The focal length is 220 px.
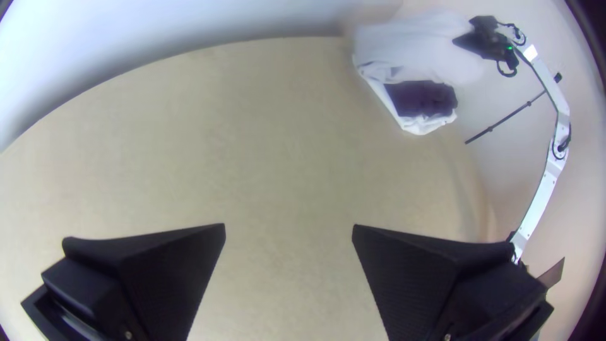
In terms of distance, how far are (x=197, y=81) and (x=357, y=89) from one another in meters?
0.281

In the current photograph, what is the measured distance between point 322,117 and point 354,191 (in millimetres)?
119

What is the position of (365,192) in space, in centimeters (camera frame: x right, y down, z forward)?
(10.8, 2.6, 29.0)

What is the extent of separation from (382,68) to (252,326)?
0.473m

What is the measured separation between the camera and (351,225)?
264 mm

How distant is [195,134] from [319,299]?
238 mm

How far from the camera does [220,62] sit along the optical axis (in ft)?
0.952

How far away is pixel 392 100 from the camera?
368 mm

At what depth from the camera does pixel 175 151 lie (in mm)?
221

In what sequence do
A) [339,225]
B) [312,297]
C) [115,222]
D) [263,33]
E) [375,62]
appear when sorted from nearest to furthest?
[115,222]
[312,297]
[339,225]
[375,62]
[263,33]

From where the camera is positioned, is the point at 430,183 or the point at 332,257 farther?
the point at 430,183

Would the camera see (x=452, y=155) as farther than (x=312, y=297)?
Yes

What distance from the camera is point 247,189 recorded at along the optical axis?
23.5 centimetres

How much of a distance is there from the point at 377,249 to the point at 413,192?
30.4 cm

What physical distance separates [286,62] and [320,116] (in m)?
0.117

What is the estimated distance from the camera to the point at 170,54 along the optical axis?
17.11 inches

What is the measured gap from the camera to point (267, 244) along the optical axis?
0.221 meters

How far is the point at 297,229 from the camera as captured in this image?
23.8cm

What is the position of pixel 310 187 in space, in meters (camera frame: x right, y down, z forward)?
(0.028, 0.016, 0.264)

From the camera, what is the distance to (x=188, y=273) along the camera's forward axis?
0.071 m

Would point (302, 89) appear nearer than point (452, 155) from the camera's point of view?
Yes

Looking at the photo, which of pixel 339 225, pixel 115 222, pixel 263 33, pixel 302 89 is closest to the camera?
pixel 115 222

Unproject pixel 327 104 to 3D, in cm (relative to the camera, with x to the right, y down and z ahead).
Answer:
(6.2, -11.1, 32.8)
